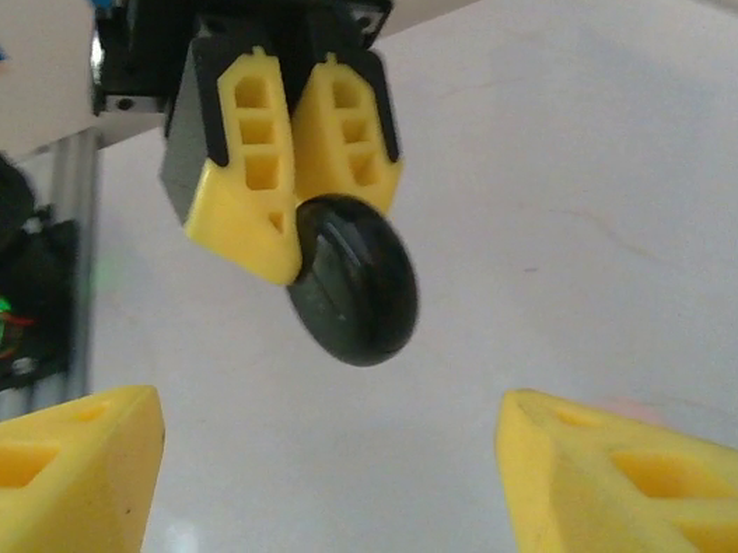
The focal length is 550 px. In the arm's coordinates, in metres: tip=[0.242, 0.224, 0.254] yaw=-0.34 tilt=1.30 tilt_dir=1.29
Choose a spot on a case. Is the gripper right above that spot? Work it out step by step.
Case: pixel (356, 282)
Where the gripper would land: below the image
Offset right in the image ≈ 0.003 m
Offset up in the image ≈ 0.043 m
Image right, in the arm's axes = (cos(yaw), sin(yaw)) = (cos(-0.34), sin(-0.34)) = (0.943, -0.333)
Image up, in the arm's axes = (-sin(yaw), cos(yaw)) = (0.333, 0.943)
Move = offset right × image right + offset up × image up = 0.003 × (0.943, -0.333) + 0.043 × (0.333, 0.943) = (0.017, 0.040) m
Target = tip + move = (0.242, 0.224) + (0.017, 0.040) = (0.259, 0.264) m
Length of the move = √(0.017² + 0.040²) = 0.043 m
Lined up (within 0.02 m)? 0.043 ≥ 0.02, so no
